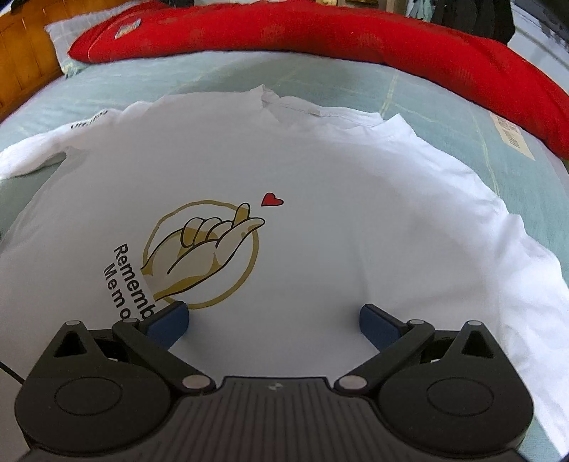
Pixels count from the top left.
<question>Depth of the sheet at (213, 74) from the viewer? No need to be exact.</question>
<answer>Maybe 38 cm.</answer>
<question>Am I right that the white shirt at (355, 198) is closer to the camera than the sleeve at (80, 134), or not? Answer yes or no.</question>
<answer>yes</answer>
<question>Given 70 cm, is the quilt at (355, 32) nearer the camera than that? Answer yes or no.</question>
<answer>yes</answer>
<question>For this image, determine the depth of the printed emblem at (200, 254). No need to be exact.</question>
<answer>Depth: 16 cm.</answer>
<question>Next, the distance between the small red heart at (271, 199) and the white shirt at (355, 198). No need to be exact.</question>
<answer>approx 6 cm</answer>
